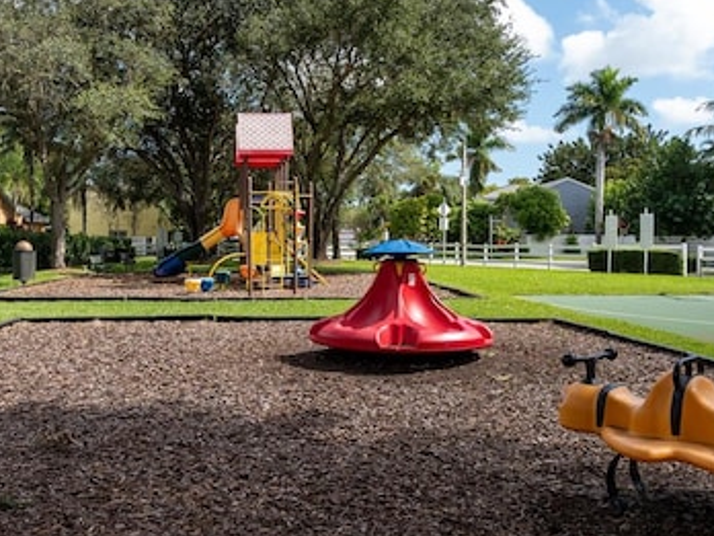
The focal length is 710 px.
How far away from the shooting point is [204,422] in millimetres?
5406

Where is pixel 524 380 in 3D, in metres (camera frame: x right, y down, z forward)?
(1.57, 1.07, 7.08)

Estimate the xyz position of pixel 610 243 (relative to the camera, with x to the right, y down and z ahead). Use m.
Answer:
(10.08, -1.04, 30.04)

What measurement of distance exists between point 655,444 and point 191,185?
100 feet

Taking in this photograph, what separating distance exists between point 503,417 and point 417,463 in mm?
1374

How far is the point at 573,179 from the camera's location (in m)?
71.8

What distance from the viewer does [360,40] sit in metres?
22.6

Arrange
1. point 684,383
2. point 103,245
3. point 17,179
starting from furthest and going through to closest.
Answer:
point 17,179
point 103,245
point 684,383

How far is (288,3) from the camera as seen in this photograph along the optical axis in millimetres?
24923

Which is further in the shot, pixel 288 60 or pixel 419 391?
pixel 288 60

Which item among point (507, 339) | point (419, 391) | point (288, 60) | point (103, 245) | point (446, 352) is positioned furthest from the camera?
point (103, 245)

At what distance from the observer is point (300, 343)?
892 centimetres

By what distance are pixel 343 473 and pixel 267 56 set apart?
877 inches

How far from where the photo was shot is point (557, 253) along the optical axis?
144 ft

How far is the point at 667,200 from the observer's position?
52.6m

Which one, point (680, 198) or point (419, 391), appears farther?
point (680, 198)

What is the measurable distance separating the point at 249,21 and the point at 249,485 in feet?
74.8

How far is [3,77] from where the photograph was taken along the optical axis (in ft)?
64.1

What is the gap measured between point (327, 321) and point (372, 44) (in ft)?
52.2

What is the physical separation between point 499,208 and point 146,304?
45.3m

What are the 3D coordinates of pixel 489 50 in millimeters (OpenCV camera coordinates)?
(4110, -6891, 22842)

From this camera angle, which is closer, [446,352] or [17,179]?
[446,352]

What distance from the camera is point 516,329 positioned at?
1055 centimetres
